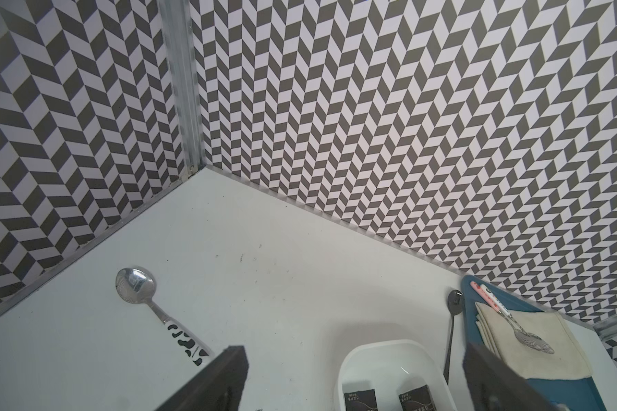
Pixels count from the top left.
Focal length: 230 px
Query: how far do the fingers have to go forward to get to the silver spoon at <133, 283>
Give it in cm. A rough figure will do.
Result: 20 cm
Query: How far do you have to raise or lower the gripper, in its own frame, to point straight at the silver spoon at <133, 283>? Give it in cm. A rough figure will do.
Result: 15 cm down
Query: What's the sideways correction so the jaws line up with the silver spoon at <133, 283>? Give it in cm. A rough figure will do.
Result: 30 cm to the left
